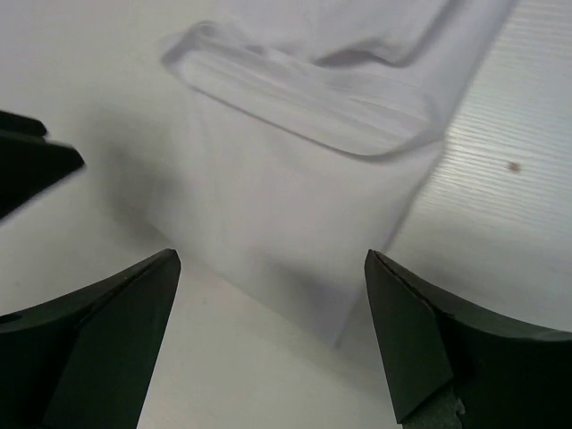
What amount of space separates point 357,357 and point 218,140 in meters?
0.20

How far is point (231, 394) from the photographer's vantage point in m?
0.30

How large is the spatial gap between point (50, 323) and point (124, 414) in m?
0.05

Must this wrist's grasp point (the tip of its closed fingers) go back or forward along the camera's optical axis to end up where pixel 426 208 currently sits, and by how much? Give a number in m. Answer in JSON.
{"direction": "forward", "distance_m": 0.081}

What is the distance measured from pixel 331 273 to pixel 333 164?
8.0 cm

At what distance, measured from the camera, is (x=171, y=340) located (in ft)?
1.07

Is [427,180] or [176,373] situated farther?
[176,373]

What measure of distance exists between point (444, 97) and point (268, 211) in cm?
14.7

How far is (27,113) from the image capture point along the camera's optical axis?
0.40m

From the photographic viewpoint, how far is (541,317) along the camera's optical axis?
0.21 m

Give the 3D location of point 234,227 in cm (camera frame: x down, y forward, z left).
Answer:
(0.6, 29.1, 4.3)

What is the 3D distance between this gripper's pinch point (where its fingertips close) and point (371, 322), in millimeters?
133

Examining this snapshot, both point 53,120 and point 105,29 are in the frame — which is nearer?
point 105,29

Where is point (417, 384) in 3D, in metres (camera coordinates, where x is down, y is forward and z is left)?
(0.044, 0.093, -0.035)

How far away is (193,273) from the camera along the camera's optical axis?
1.020ft

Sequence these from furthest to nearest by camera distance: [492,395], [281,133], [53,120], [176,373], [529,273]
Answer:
[53,120]
[176,373]
[281,133]
[529,273]
[492,395]

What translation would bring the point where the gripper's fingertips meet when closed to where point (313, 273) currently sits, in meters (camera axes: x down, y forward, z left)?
(0.024, 0.116, -0.027)

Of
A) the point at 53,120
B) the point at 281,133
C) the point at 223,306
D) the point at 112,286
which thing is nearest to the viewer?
the point at 112,286

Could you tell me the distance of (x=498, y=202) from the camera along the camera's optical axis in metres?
0.21

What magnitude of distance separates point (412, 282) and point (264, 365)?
215 millimetres

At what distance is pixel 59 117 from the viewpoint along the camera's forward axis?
37.4cm

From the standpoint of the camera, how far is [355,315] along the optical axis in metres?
0.25

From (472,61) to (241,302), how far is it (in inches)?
9.44

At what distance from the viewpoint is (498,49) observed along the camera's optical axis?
0.21m

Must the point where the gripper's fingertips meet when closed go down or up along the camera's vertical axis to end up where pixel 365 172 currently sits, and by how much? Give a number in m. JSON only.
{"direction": "up", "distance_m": 0.049}

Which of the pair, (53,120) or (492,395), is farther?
(53,120)

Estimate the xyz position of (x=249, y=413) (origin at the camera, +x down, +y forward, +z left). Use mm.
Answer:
(164, 295, 31)
